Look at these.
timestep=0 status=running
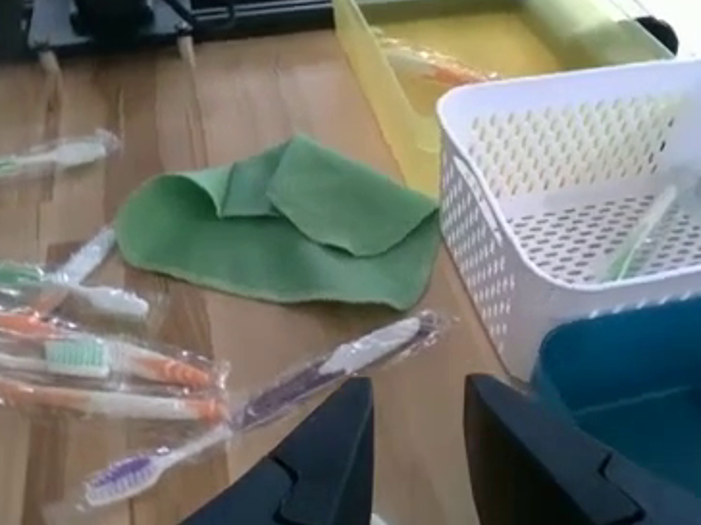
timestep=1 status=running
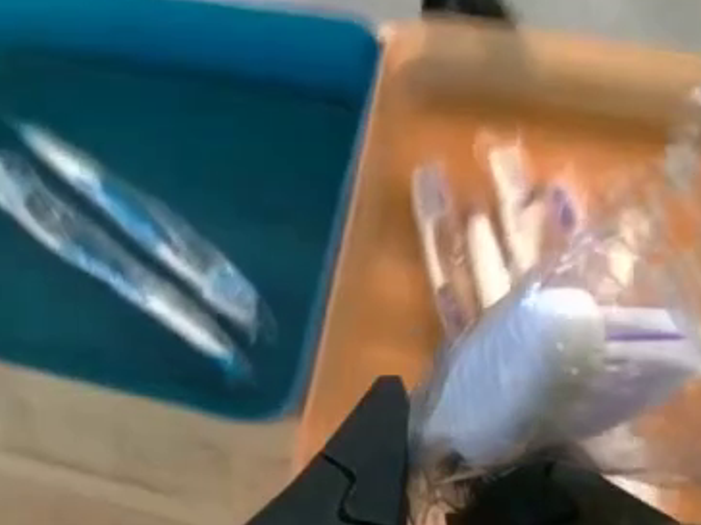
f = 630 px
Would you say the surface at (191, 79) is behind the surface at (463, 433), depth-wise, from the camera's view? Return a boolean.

True

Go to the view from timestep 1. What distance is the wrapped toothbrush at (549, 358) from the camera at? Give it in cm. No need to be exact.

~6 centimetres

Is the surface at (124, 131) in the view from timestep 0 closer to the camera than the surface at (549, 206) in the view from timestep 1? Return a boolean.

False

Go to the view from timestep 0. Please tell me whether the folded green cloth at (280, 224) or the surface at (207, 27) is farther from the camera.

The surface at (207, 27)

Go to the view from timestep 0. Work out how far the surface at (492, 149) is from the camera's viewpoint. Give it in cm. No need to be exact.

~36 centimetres

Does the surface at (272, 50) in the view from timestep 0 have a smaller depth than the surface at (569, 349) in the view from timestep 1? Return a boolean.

False

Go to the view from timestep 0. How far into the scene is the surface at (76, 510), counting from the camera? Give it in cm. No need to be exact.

~26 centimetres

